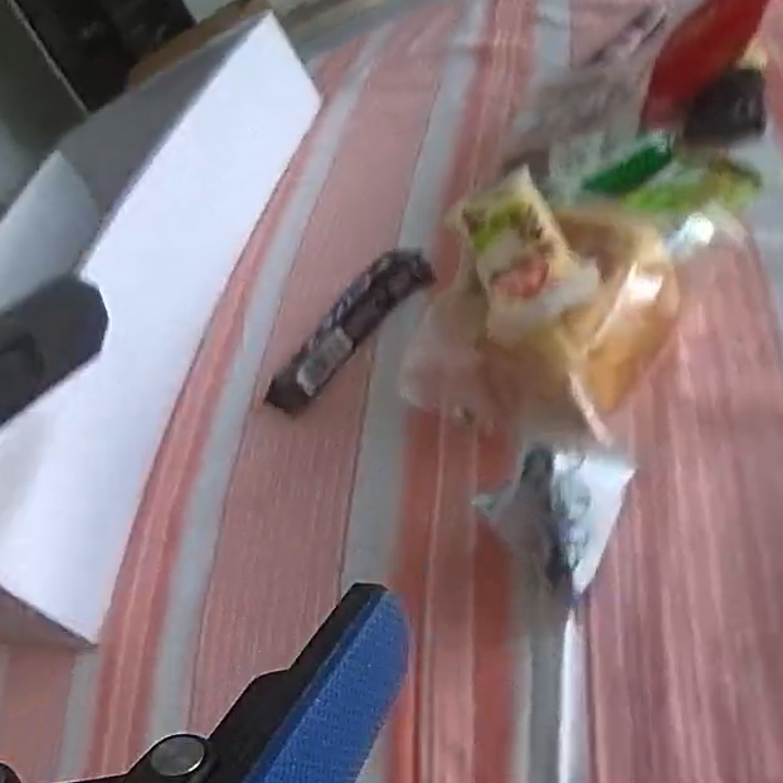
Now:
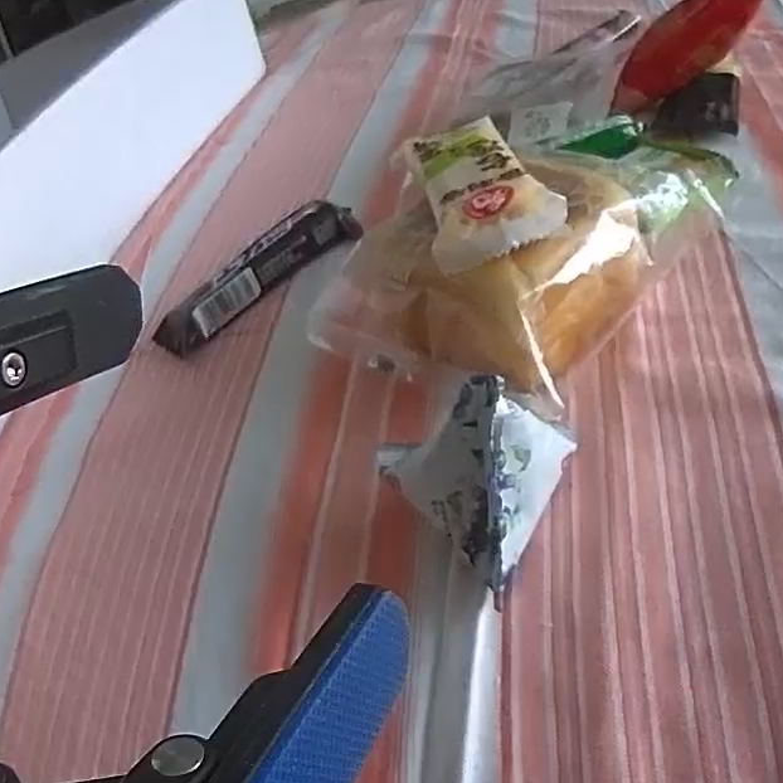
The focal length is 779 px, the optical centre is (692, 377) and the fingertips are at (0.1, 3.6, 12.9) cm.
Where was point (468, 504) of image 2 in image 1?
[544, 543]
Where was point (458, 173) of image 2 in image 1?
[502, 248]
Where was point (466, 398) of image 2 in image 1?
[530, 463]
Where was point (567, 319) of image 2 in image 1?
[616, 357]
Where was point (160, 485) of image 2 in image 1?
[292, 531]
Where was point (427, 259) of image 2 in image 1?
[485, 330]
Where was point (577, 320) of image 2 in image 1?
[626, 355]
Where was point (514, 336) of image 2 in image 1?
[567, 391]
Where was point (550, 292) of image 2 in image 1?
[592, 351]
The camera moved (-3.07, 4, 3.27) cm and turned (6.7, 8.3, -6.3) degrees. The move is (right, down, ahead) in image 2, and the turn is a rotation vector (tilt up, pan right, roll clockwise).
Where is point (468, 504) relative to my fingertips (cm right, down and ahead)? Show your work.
Match in image 1: (544, 543)
Lens distortion: small
Without the rotation = (544, 543) rotated by (-6.7, -8.3, 6.3) degrees = (392, 625)
Disparity in y = 625 - 504 = 121 px
Pixels from centre = 625 - 377 = 248 px
Depth = (focal length × move down - pixels from centre × move ahead) / disparity = (779 × 4 - 248 × 3.27) / 121 = (3116 - 810.96) / 121 = 2305.04 / 121 = 19.0 cm
Right of the camera ≈ -5.7 cm
Down from the camera ≈ 3.2 cm
From the fingertips = (right, down, depth) - fingertips = (-5.7, 3.2, 19.0) - (0.1, 3.6, 12.9) = (-5.8, -0.4, 6.1) cm
If I closed now, would that point be between the fingertips? no
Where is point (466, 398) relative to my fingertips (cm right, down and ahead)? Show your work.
Match in image 1: (530, 463)
Lens distortion: small
Without the rotation = (530, 463) rotated by (-6.7, -8.3, 6.3) degrees = (389, 537)
Disparity in y = 537 - 398 = 139 px
Pixels from centre = 537 - 377 = 160 px
Depth = (focal length × move down - pixels from centre × move ahead) / disparity = (779 × 4 - 160 × 3.27) / 139 = (3116 - 523.2) / 139 = 2592.8 / 139 = 18.7 cm
Right of the camera ≈ -5.6 cm
Down from the camera ≈ 0.5 cm
From the fingertips = (right, down, depth) - fingertips = (-5.6, 0.5, 18.7) - (0.1, 3.6, 12.9) = (-5.7, -3.1, 5.8) cm
If I closed now, would that point be between the fingertips? no
